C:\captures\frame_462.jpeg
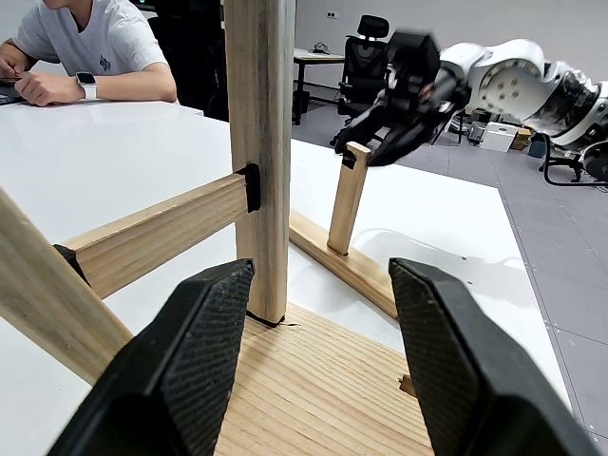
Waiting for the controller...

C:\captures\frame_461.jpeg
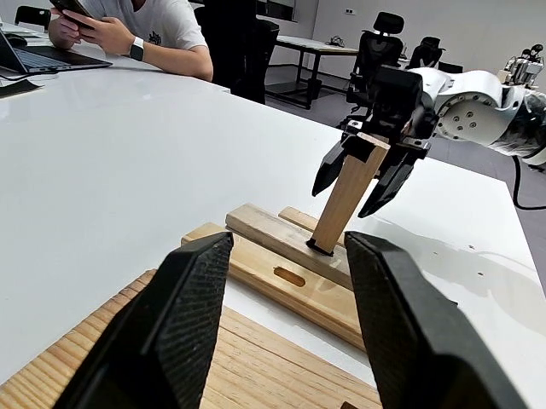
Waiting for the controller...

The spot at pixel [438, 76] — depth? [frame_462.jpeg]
28.3 centimeters
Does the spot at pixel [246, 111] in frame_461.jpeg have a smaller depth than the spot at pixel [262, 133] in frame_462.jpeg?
no
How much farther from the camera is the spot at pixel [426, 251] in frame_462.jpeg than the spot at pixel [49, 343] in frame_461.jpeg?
21.1 centimeters
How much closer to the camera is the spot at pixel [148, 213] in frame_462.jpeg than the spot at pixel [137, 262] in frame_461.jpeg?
11.9 centimeters
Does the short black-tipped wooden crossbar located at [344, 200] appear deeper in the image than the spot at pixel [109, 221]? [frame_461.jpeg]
no
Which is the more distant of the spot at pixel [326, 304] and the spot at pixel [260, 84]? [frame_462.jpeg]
the spot at pixel [326, 304]
